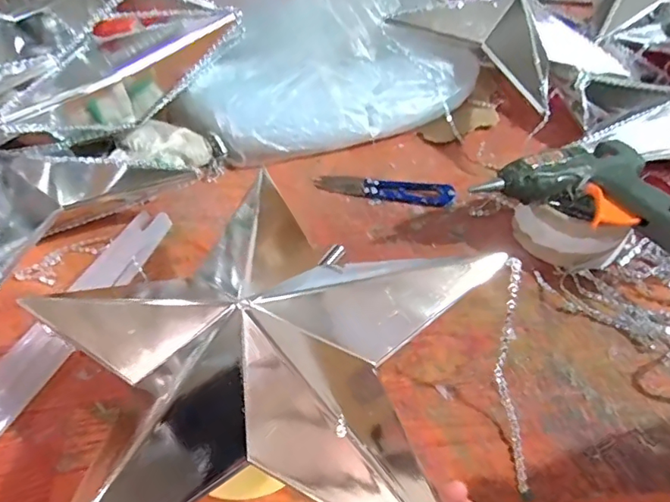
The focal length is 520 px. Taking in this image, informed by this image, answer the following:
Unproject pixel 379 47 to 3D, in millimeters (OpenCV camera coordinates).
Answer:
(42, -186, 507)

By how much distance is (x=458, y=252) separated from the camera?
0.41 metres

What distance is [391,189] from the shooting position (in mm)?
463

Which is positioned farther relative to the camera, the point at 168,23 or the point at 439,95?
the point at 439,95

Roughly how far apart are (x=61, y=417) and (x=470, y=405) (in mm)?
246

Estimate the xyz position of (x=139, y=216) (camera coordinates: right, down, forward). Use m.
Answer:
(-0.161, -0.027, 0.436)

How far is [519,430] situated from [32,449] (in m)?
0.28

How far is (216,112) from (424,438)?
0.34 metres

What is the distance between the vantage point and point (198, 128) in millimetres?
495

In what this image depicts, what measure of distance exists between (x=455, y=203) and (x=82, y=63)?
32.1 centimetres

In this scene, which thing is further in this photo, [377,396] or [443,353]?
[443,353]

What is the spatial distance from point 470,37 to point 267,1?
19.3 centimetres

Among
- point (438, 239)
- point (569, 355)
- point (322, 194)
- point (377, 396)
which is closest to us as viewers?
point (377, 396)

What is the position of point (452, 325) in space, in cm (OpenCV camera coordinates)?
(8.2, 5.2, 35.6)

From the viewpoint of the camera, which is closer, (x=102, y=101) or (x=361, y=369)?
(x=361, y=369)

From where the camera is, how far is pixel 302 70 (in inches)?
19.51

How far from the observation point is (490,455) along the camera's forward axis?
283 millimetres

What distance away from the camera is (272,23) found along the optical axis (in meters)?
0.52

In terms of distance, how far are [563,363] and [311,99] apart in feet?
1.02

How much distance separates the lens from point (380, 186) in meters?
0.47

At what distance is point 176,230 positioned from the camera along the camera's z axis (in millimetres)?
428

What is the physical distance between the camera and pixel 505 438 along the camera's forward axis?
29.0cm

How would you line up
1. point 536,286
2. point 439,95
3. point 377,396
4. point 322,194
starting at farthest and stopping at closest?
1. point 439,95
2. point 322,194
3. point 536,286
4. point 377,396
